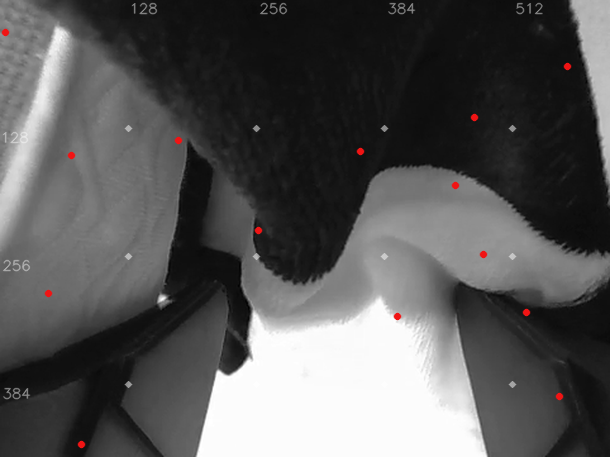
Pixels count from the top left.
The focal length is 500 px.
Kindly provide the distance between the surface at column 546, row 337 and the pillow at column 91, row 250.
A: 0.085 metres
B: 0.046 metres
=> A
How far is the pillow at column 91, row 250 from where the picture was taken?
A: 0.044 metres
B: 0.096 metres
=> B
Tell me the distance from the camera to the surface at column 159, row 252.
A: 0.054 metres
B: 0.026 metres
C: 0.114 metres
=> C
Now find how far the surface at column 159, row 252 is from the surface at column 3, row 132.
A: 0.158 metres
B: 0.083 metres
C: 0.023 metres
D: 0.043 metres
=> D
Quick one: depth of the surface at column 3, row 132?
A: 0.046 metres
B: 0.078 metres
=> B
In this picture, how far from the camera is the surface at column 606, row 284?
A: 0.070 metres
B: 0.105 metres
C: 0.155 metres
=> B
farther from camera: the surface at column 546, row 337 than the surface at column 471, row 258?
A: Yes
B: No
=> B
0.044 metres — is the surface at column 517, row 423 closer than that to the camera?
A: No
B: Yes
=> A
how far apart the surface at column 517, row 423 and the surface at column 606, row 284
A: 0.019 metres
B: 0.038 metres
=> B
